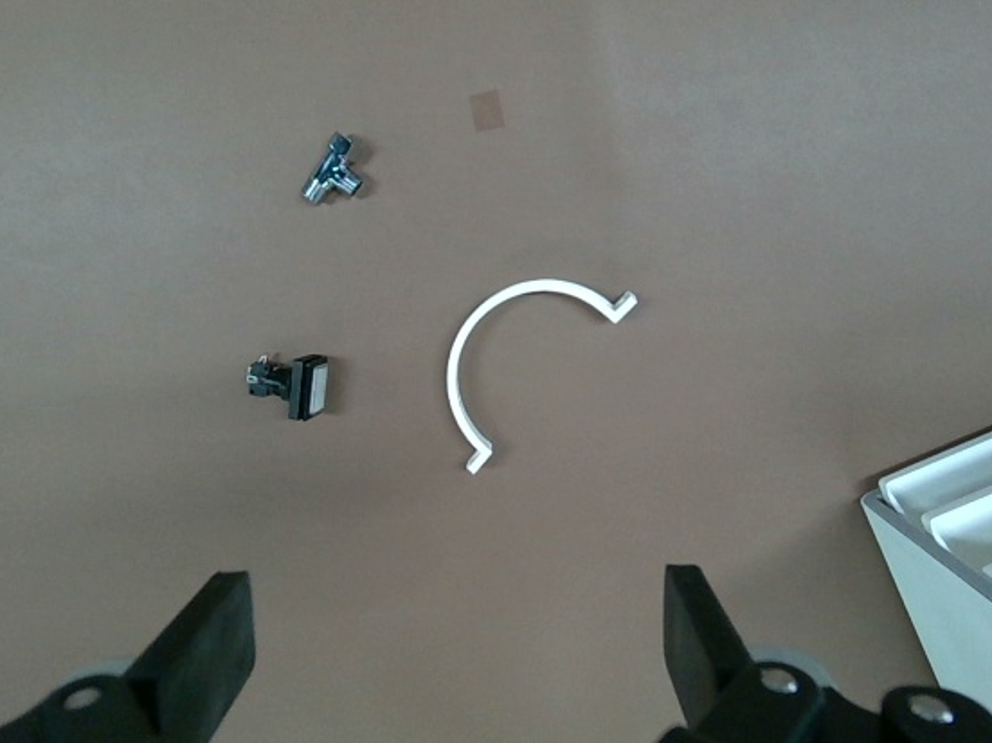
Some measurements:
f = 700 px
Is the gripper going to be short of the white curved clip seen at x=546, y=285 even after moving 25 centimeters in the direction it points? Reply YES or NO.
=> YES
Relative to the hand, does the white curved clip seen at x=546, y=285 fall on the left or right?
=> Right!
